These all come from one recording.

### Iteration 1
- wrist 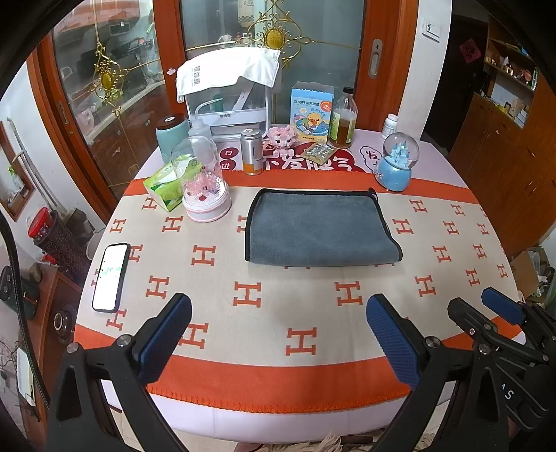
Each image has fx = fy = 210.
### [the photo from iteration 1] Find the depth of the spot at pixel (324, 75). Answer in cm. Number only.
59.9


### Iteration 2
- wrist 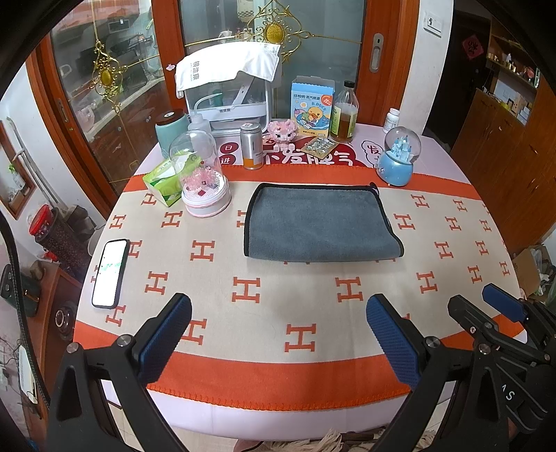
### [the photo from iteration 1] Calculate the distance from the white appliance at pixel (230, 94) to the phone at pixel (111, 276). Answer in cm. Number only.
56.3

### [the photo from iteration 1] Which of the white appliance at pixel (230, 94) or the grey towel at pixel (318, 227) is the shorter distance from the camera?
grey towel

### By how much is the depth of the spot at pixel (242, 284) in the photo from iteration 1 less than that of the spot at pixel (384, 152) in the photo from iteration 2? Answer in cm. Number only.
10.7

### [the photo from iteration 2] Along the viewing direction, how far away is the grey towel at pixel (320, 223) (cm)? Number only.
40.6

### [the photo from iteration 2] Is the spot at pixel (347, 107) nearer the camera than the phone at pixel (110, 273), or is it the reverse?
phone at pixel (110, 273)

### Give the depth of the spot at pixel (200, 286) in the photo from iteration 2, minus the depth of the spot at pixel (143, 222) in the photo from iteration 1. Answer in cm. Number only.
-9.1

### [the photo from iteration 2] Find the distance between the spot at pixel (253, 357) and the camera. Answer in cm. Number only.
28.1

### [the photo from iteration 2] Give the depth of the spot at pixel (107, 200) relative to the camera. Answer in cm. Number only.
103.5

